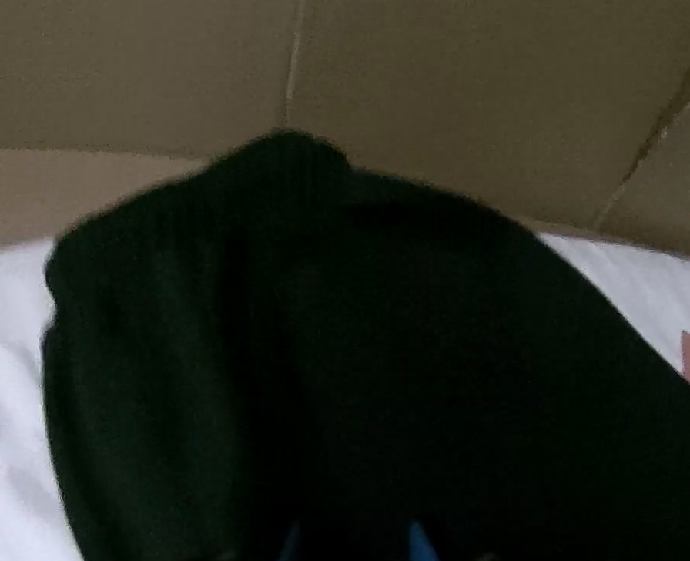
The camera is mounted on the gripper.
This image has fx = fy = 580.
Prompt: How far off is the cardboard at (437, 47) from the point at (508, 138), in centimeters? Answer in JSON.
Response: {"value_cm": 6.7}

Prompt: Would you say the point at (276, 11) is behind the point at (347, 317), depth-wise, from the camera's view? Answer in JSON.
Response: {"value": true}

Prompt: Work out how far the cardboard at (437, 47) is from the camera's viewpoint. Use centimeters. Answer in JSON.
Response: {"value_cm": 26.1}

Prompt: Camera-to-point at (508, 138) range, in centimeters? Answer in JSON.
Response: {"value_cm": 29.5}

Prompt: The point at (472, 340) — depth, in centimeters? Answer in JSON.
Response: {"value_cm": 21.2}

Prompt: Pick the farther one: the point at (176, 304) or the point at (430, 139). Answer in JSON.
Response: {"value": "point at (430, 139)"}

